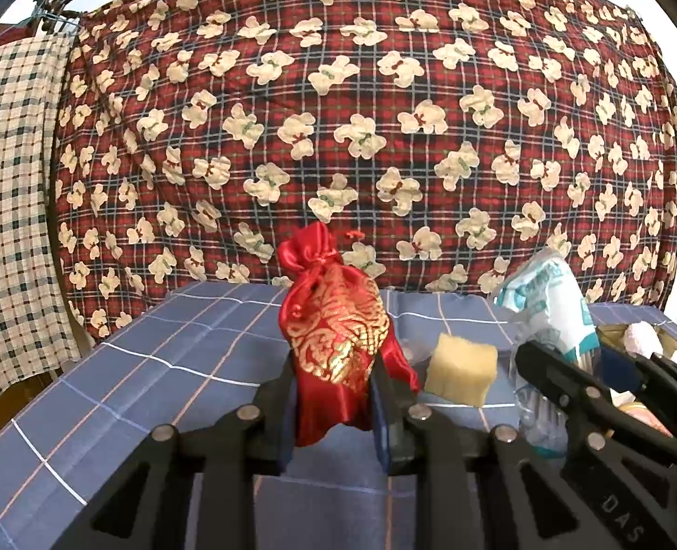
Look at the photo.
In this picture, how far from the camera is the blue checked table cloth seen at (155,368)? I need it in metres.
0.249 metres, roughly.
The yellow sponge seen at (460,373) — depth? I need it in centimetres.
The camera is 21.8 centimetres from the yellow sponge seen at (460,373).
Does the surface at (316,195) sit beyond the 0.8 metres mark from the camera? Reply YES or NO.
NO
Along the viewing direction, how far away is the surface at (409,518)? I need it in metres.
Estimated at 0.123 metres.
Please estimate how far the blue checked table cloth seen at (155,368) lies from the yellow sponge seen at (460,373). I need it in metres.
That's roughly 0.303 metres.
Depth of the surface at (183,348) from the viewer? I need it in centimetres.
Close to 29.3 centimetres.
